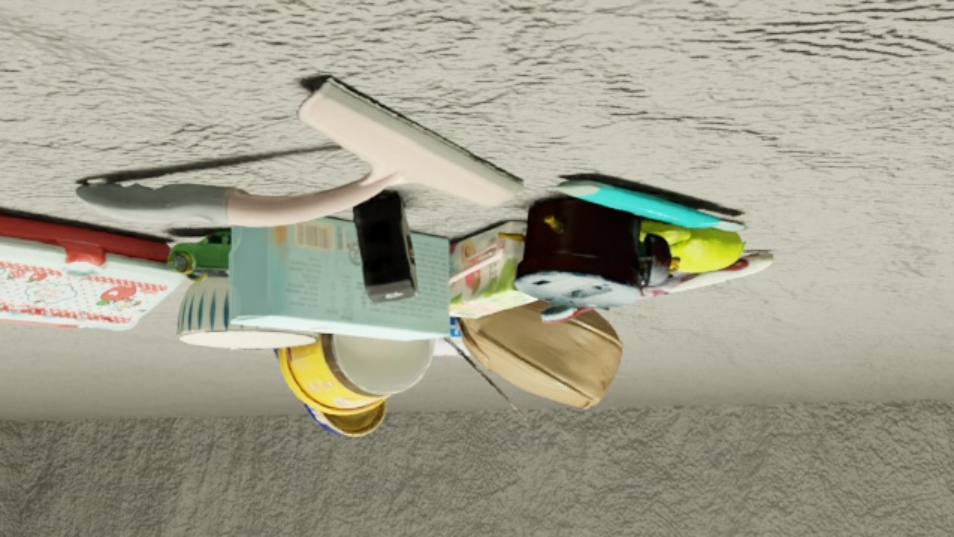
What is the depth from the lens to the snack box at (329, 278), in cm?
97.9
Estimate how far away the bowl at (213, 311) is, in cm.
112.9
